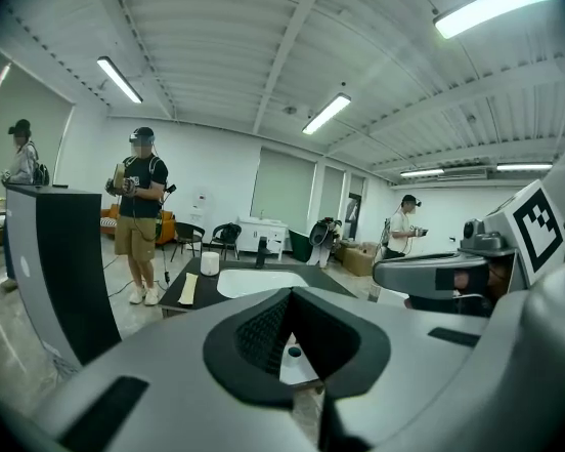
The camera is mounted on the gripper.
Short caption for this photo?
People wearing headgear in a workroom
what depth is point (172, 178) at
Report lengths in meters.
Approx. 2.83 meters.
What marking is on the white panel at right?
It has a black square marker with a blocky white pattern inside.
Measure how far the counter @ (178, 298) and point (227, 120) are from each other. Report lengths in meters.
Approx. 3.60 meters.
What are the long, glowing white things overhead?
Ceiling lights
What's the distance to point (227, 120) from the camera position? Report lengths in meters.
Approx. 2.85 meters.
For this image, determine the depth of point (222, 212). Report lengths in meters.
Approx. 3.31 meters.
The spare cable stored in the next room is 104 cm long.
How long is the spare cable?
104 cm
